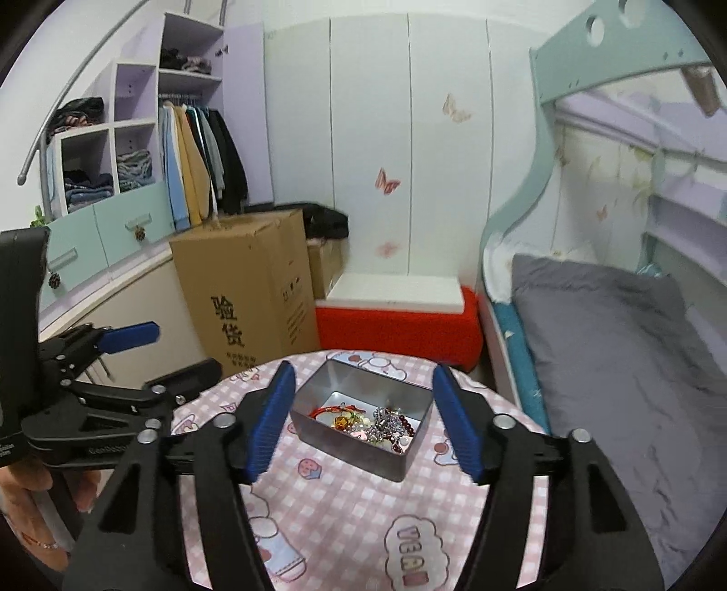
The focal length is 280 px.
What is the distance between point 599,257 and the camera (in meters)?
1.16

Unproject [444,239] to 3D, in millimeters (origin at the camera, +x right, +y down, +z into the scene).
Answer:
(416, -284, 1365)

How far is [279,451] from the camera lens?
29.3 centimetres

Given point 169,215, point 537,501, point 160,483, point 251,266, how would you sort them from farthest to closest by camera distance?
1. point 169,215
2. point 251,266
3. point 537,501
4. point 160,483

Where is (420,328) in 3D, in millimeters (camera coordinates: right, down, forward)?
(254, 142, 1208)

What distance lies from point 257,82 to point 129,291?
1181 millimetres

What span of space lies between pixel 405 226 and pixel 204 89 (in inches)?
55.18

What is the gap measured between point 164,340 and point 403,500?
3.382 feet

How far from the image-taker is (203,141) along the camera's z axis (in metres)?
0.99

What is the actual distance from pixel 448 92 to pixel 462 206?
1.900 ft

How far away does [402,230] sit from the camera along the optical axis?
1.39 m

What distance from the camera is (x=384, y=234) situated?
1419mm

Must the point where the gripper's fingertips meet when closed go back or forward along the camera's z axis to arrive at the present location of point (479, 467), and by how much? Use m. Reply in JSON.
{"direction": "back", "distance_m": 0.067}

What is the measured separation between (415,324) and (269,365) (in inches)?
33.77

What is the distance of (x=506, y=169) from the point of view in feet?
3.69

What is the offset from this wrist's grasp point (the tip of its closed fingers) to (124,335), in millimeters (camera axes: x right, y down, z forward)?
(-180, -7, 24)

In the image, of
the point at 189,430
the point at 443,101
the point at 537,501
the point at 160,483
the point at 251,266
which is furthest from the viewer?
the point at 443,101

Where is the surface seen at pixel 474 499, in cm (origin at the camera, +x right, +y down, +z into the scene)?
(11.7, 21.3, 22.1)

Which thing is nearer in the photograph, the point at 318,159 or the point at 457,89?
the point at 457,89

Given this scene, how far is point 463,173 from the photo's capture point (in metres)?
1.19

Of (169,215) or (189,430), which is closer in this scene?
(189,430)

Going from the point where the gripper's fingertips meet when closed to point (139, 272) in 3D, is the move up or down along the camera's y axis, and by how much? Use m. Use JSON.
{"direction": "up", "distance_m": 0.121}

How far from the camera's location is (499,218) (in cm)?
122.8

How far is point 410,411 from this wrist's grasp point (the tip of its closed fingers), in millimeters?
230

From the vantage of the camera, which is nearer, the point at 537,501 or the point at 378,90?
the point at 537,501

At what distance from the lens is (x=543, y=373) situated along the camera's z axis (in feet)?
2.18

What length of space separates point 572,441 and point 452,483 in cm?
24.6
